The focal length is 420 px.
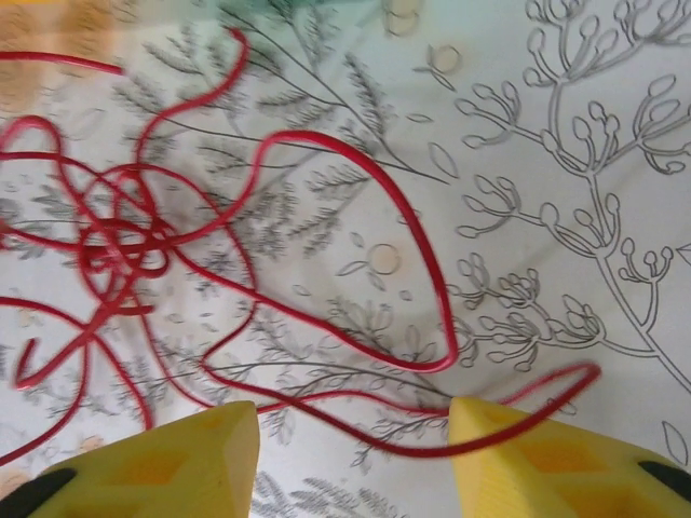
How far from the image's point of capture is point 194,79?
13.7cm

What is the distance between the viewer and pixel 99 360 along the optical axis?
0.532 ft

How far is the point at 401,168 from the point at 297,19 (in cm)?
5.5

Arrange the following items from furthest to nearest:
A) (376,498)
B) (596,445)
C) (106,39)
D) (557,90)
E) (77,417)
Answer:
(77,417) > (106,39) > (376,498) > (557,90) > (596,445)

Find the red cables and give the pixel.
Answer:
[130,248]

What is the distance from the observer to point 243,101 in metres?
0.13

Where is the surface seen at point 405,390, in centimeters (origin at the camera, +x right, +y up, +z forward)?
(1.6, -3.7, 11.9)

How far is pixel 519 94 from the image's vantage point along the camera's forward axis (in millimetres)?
103

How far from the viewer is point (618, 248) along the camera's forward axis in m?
0.10

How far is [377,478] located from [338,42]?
5.01 inches

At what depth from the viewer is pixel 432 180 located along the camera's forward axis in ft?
0.37

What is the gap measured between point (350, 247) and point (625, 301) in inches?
2.77

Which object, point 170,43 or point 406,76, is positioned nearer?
point 406,76

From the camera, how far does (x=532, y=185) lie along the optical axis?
104 millimetres

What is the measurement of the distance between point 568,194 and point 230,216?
9.6cm

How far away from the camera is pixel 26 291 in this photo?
175mm

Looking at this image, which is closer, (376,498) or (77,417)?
(376,498)

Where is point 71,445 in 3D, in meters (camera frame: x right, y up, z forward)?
(-0.114, -0.077, 0.172)
